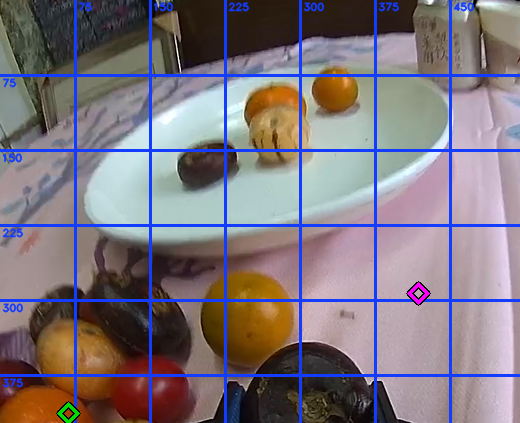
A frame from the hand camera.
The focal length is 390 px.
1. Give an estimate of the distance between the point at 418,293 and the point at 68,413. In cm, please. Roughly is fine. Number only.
15
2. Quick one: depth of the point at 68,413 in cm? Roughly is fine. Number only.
12
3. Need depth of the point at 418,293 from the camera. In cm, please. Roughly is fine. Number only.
16
